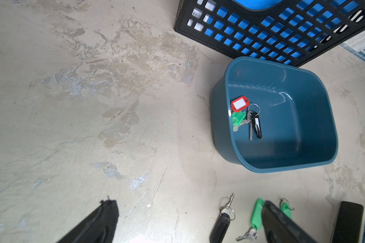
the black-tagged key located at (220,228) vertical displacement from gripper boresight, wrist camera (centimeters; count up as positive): -15
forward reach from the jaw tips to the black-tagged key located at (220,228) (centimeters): 7
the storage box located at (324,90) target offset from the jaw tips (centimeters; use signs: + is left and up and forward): (-27, 1, 23)
